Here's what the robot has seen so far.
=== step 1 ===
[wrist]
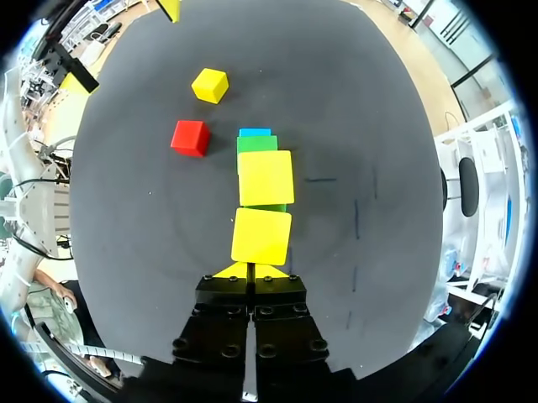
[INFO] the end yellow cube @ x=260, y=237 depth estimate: 9 centimetres
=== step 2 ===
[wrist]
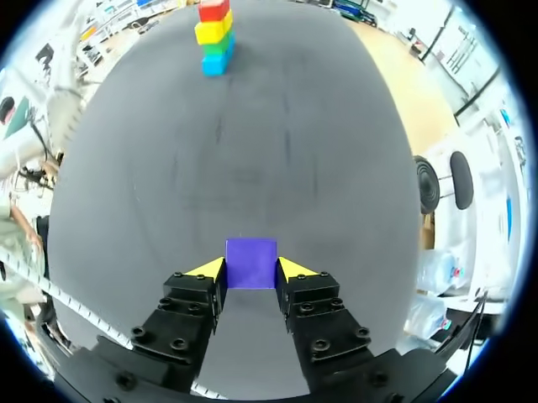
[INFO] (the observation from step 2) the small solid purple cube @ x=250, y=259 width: 3 centimetres
